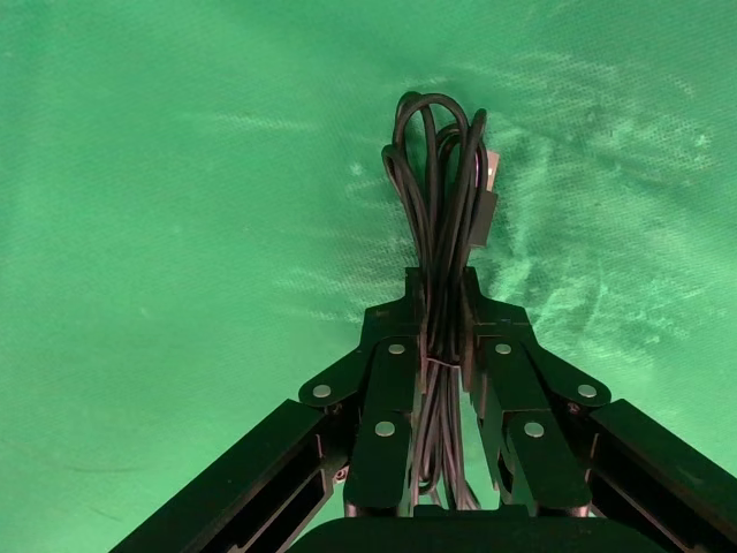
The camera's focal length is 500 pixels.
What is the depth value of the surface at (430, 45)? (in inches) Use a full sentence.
The distance from the camera to the surface at (430, 45) is 5.5 in.

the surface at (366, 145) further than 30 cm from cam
No

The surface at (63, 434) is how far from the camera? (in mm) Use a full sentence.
The surface at (63, 434) has a depth from the camera of 180 mm.

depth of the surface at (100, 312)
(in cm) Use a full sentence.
The surface at (100, 312) appears at a camera distance of 16.5 cm.

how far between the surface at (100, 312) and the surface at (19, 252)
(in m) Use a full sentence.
The actual distance between the surface at (100, 312) and the surface at (19, 252) is close to 0.028 m.

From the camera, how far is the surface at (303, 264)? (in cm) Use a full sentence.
In camera coordinates, the surface at (303, 264) has a depth of 16.0 cm.

